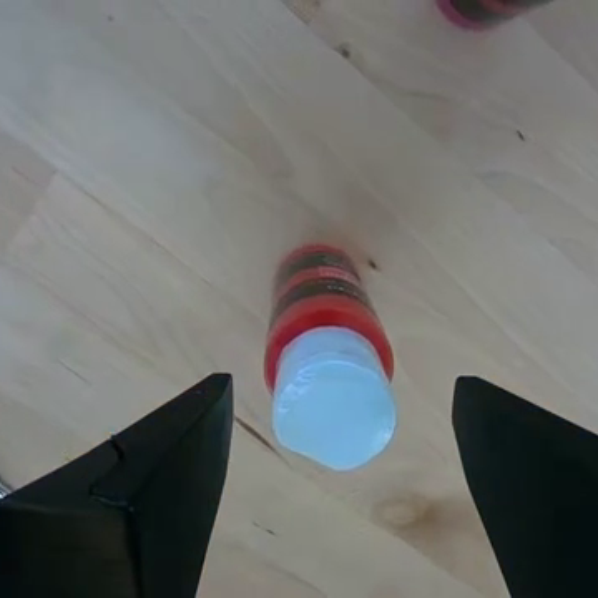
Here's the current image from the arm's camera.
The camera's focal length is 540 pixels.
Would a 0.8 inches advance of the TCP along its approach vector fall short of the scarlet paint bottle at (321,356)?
no
